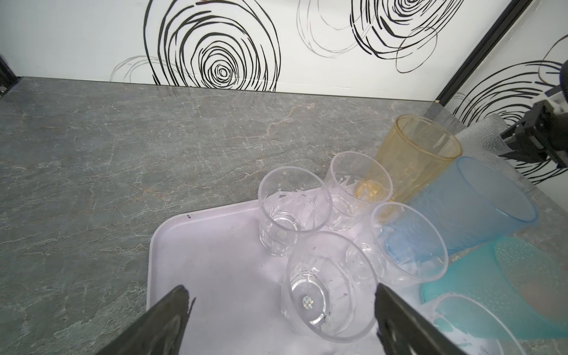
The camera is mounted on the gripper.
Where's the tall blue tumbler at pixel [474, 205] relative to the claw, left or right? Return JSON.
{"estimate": "right"}
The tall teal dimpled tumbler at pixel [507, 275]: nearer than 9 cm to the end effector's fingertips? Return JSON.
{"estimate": false}
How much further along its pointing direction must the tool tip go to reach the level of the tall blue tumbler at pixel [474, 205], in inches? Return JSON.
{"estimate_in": 3.7}
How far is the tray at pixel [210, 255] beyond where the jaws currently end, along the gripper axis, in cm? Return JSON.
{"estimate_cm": 12.5}
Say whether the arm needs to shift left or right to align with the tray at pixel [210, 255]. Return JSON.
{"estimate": "left"}
